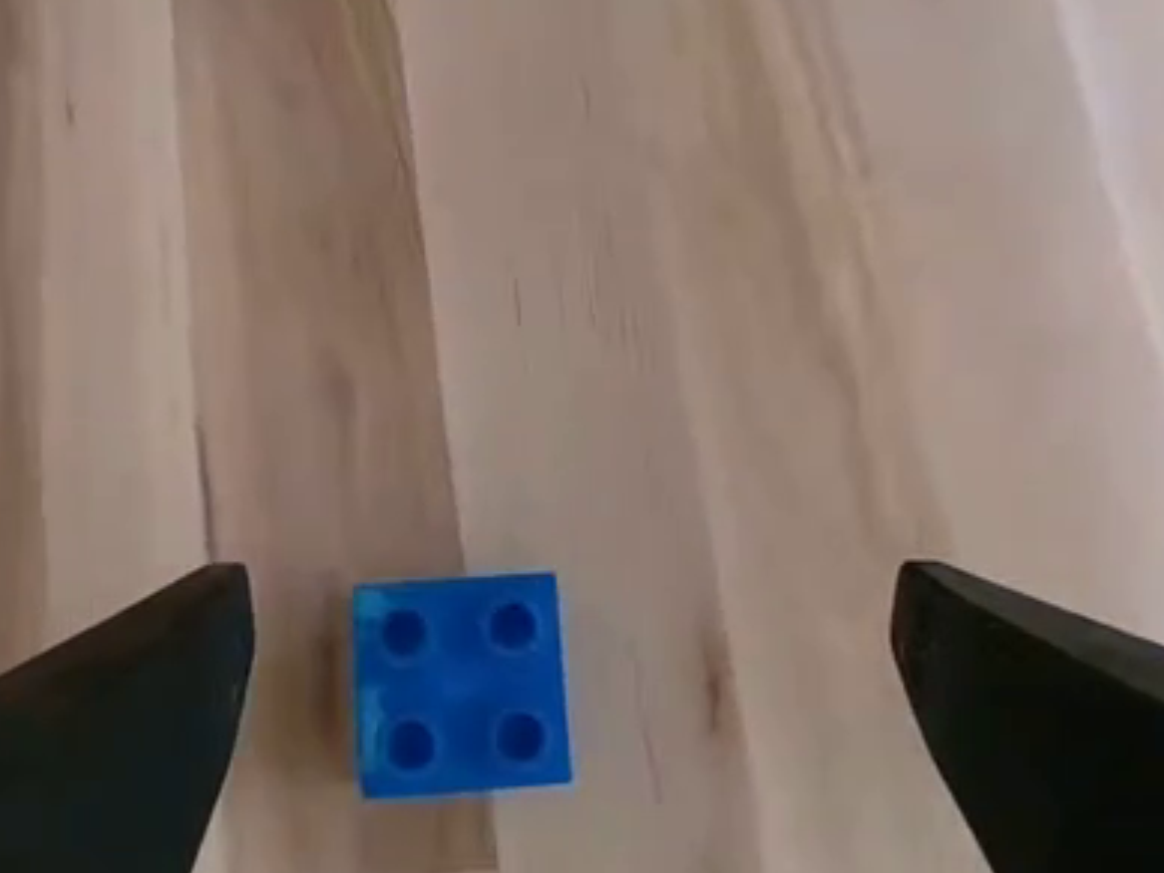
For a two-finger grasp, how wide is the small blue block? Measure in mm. 32 millimeters.
